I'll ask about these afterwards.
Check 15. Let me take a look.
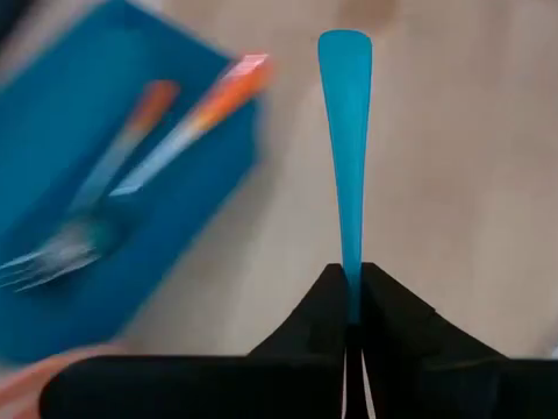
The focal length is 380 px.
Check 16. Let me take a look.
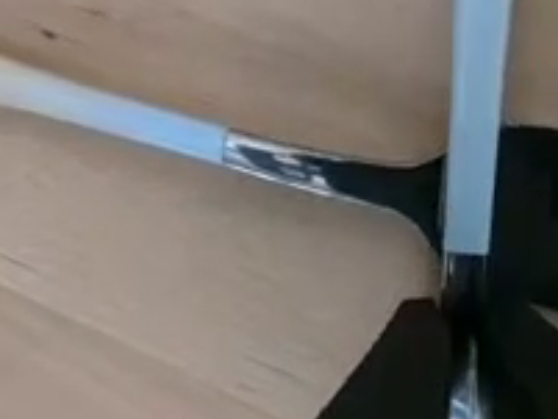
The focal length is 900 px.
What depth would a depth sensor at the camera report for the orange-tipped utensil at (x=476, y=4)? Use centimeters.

about 9.7 centimeters

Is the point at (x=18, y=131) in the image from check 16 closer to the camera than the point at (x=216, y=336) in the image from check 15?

yep

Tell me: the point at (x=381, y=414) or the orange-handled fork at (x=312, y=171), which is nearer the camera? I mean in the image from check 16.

the point at (x=381, y=414)

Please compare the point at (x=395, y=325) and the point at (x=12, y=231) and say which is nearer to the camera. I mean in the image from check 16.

the point at (x=395, y=325)

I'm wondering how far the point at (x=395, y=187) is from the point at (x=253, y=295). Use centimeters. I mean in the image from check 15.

about 11.7 centimeters

